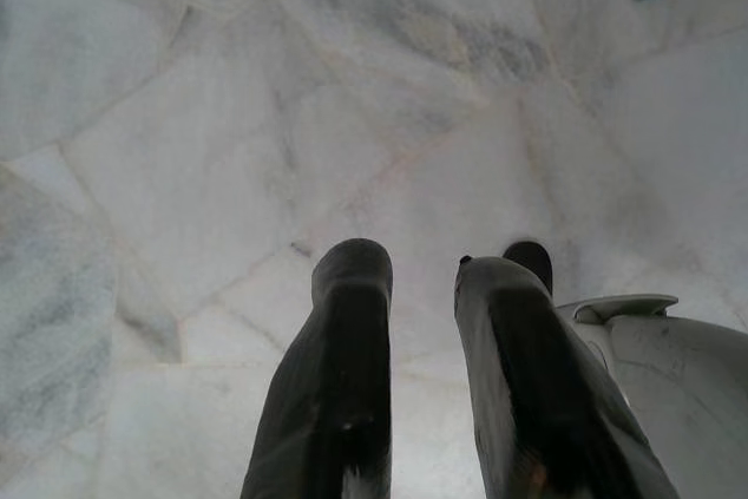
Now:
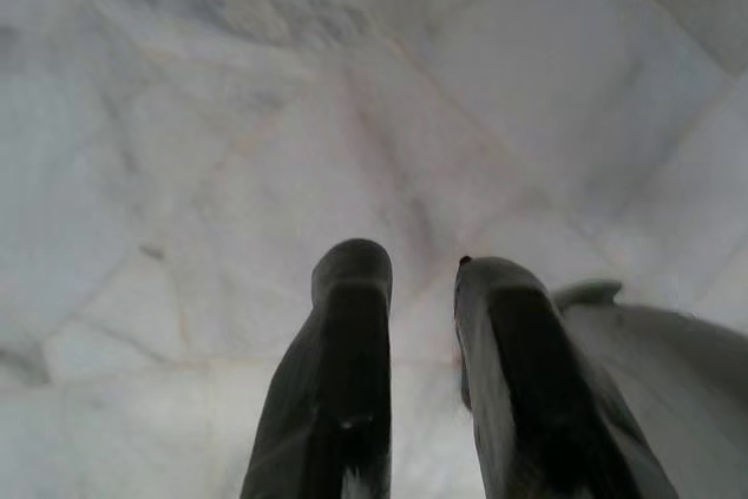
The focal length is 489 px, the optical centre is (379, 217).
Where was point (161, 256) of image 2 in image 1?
[309, 254]
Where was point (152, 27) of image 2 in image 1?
[331, 30]
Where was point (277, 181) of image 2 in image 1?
[435, 200]
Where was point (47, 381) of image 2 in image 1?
[178, 359]
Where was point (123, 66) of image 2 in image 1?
[296, 64]
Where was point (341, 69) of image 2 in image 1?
[515, 101]
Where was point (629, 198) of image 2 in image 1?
out of view
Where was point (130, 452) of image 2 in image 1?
[249, 439]
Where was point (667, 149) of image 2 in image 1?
out of view
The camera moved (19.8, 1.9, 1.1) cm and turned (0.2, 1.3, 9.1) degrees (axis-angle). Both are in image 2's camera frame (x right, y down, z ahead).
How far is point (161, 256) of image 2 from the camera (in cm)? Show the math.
In image 1: (309, 254)
Lens distortion: small
Corrected for the turn = (309, 254) rotated by (-0.2, -1.3, -9.1) degrees = (305, 267)
Disparity in x = 305 - 161 = 144 px
Pixels from centre = 305 - 379 = -74 px
Depth = (focal length * move right - pixels from centre * move ahead) / disparity = (489 * 19.8 - (-74) * 1.1) / 144 = (9682.2 - (-81.4)) / 144 = 9763.6 / 144 = 67.8 cm
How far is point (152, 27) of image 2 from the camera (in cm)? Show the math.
In image 1: (331, 30)
Lens distortion: small
Corrected for the turn = (331, 30) rotated by (-0.2, -1.3, -9.1) degrees = (291, 42)
Disparity in x = 291 - 152 = 139 px
Pixels from centre = 291 - 379 = -88 px
Depth = (focal length * move right - pixels from centre * move ahead) / disparity = (489 * 19.8 - (-88) * 1.1) / 139 = (9682.2 - (-96.8)) / 139 = 9779 / 139 = 70.4 cm
